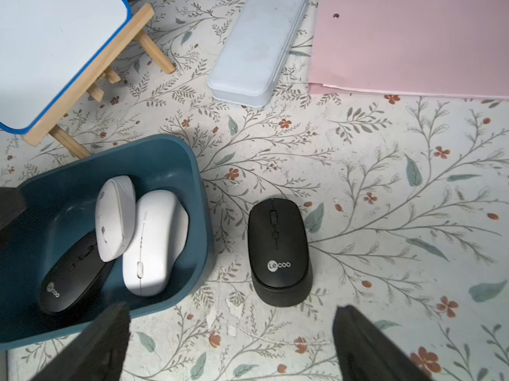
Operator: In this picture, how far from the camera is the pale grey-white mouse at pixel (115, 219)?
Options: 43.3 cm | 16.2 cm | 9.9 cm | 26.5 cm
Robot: 26.5 cm
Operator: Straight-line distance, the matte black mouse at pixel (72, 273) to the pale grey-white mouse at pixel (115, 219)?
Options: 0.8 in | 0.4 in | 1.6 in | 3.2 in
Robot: 3.2 in
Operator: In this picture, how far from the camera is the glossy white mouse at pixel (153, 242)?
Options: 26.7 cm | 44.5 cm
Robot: 26.7 cm
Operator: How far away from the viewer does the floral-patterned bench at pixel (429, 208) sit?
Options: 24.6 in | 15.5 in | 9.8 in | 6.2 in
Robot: 9.8 in
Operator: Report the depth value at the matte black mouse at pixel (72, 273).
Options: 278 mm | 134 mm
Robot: 278 mm
